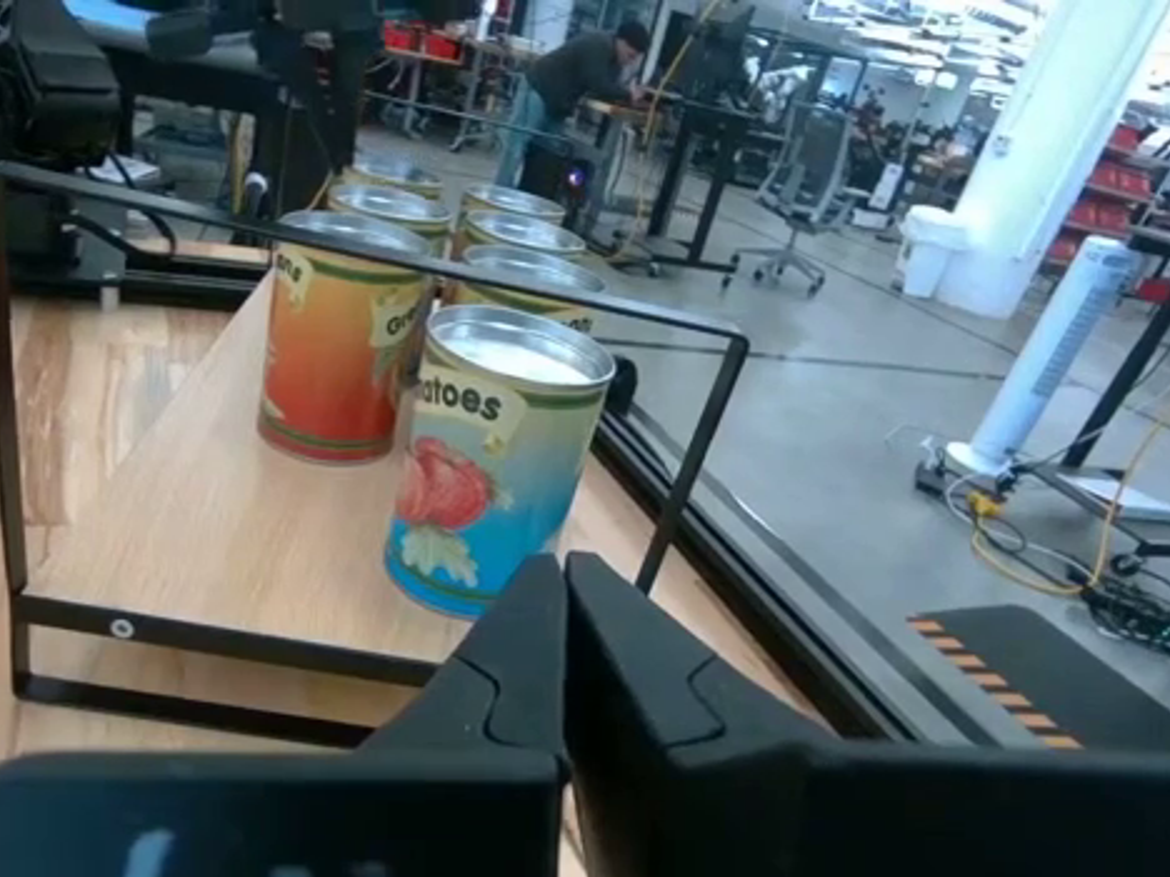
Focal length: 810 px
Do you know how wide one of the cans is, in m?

0.061

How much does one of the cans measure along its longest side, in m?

0.116

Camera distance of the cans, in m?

0.271

